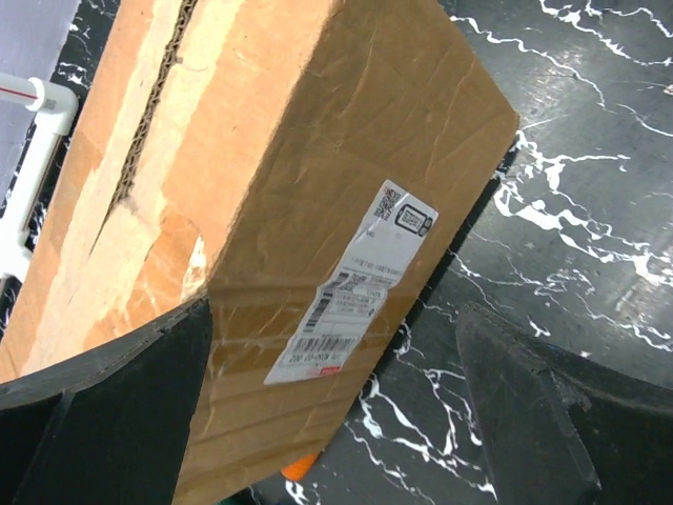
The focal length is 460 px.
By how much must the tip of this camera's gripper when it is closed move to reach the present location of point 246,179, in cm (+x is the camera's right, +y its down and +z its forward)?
(-3.0, -4.4, 0.9)

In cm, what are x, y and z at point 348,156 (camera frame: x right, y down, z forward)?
(0.5, -4.0, 19.0)

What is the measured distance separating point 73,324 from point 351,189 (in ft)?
0.474

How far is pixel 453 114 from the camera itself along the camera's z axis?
0.237 m

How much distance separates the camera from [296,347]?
0.245 metres

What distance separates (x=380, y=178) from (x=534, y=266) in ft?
0.579

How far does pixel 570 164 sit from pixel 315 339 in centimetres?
22.0

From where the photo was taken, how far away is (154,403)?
10.4 cm

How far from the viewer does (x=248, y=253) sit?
0.175 metres

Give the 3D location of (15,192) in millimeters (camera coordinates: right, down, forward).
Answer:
(-366, -69, 516)

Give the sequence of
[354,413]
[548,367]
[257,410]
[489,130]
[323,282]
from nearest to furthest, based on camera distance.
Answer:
[548,367] → [323,282] → [257,410] → [489,130] → [354,413]

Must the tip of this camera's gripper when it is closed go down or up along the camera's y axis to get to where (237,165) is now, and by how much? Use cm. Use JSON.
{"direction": "up", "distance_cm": 5.0}

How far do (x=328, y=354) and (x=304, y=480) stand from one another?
0.670ft

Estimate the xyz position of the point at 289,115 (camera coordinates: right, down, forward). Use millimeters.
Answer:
(-16, -47, 155)

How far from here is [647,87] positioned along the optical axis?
0.301 m

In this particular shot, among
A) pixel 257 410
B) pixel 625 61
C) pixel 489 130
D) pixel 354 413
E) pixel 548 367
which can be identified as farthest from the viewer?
pixel 354 413

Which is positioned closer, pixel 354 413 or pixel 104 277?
pixel 104 277

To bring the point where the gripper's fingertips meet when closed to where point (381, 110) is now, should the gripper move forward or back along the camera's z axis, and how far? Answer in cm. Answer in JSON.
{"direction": "forward", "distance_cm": 4.2}

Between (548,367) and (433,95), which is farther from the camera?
(433,95)

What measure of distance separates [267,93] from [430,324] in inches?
10.15

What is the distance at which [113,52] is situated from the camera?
21.5 centimetres

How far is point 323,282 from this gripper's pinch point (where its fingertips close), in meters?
0.080

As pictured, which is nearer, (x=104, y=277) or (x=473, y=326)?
(x=473, y=326)

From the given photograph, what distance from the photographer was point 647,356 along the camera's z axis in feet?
1.009

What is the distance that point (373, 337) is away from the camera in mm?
312

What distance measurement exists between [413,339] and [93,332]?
0.802 feet

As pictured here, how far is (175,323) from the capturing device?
0.119 m
